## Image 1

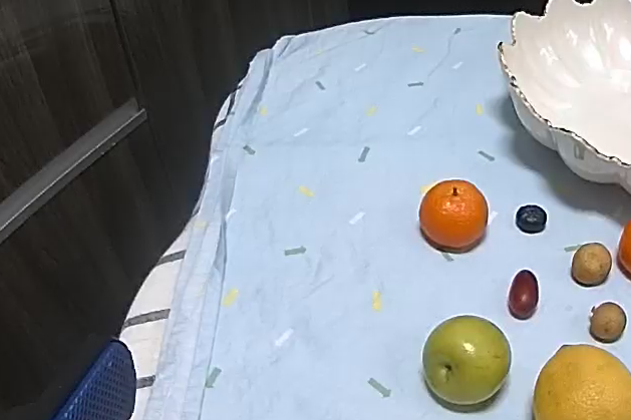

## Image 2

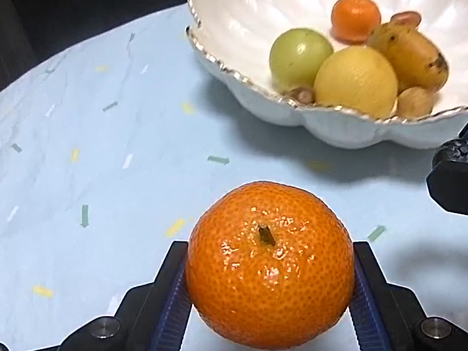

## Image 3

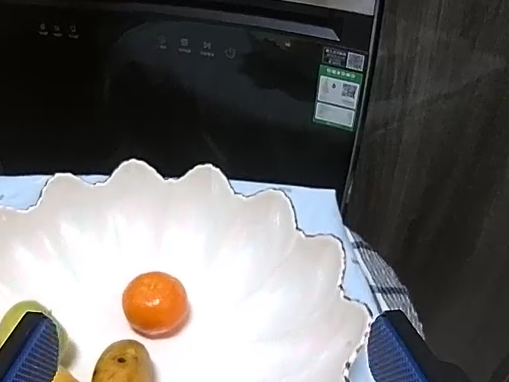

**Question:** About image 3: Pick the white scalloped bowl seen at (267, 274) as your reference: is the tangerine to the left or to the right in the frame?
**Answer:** left

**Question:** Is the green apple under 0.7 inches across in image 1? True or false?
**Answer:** False

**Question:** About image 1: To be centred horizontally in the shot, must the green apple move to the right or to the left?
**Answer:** left

